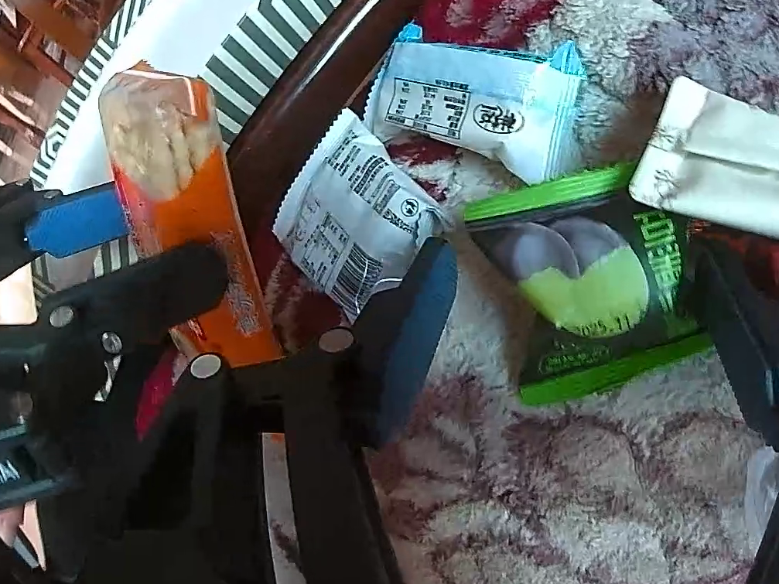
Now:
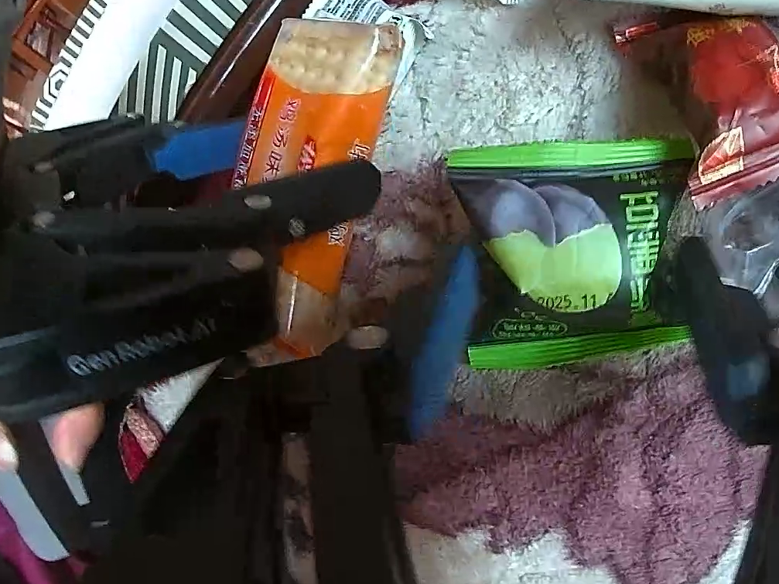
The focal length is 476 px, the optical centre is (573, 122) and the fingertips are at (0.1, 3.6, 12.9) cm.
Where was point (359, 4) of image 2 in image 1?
[370, 169]
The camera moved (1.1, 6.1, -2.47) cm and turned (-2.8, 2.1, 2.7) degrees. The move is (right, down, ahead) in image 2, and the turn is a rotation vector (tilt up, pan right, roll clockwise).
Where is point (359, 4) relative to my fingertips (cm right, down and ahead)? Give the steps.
Same point in image 1: (370, 169)
Lens distortion: too large to triangulate
Estimated depth ≈ 17.4 cm
Right of the camera ≈ -8.6 cm
Down from the camera ≈ -4.8 cm
From the fingertips = (right, down, depth) - fingertips = (-8.6, -4.8, 17.4) - (0.1, 3.6, 12.9) = (-8.7, -8.4, 4.5) cm
Between the fingers? no
